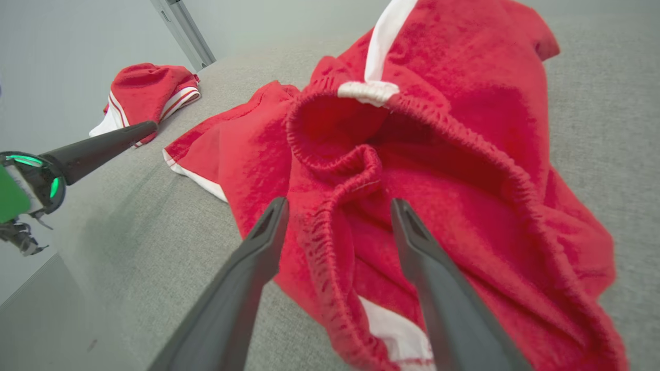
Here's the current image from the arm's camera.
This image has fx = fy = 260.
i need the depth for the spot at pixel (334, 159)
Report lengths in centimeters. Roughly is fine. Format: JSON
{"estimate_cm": 13}
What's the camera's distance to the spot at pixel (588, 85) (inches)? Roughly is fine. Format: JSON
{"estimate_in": 6}
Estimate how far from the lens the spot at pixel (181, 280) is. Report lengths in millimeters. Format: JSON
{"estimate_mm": 176}
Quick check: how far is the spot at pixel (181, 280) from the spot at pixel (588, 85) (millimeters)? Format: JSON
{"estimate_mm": 306}
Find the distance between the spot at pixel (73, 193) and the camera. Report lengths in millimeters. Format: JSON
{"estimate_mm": 330}
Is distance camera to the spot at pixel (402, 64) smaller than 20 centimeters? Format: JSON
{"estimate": true}
